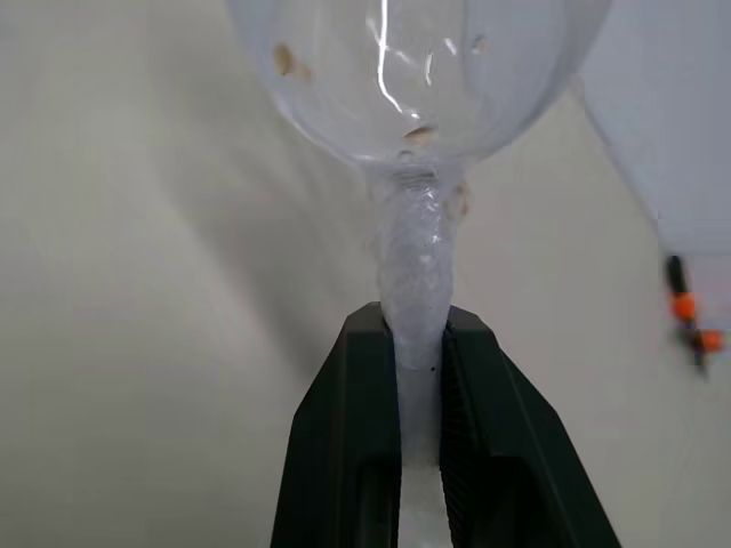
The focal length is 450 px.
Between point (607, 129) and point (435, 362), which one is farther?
point (607, 129)

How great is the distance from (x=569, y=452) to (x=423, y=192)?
0.046m

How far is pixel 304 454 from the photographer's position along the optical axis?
0.061 m

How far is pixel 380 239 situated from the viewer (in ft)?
0.255

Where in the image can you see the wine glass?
(417, 103)

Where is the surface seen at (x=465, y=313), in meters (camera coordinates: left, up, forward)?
(-0.020, -0.007, 0.082)

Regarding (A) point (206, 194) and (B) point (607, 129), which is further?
(B) point (607, 129)

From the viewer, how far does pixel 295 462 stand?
60 mm

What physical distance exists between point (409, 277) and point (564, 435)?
3.3 cm

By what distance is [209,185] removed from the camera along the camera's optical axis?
0.533 ft

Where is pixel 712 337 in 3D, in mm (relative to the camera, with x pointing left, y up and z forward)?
(-404, -72, 504)

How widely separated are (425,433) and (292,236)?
0.119 m

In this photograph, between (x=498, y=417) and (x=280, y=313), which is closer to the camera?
(x=498, y=417)

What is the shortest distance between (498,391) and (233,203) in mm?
129

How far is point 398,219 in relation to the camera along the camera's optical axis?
7.7cm

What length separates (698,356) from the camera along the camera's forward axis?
0.513m

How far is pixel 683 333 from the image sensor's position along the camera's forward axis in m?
0.513

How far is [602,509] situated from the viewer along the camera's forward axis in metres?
0.057
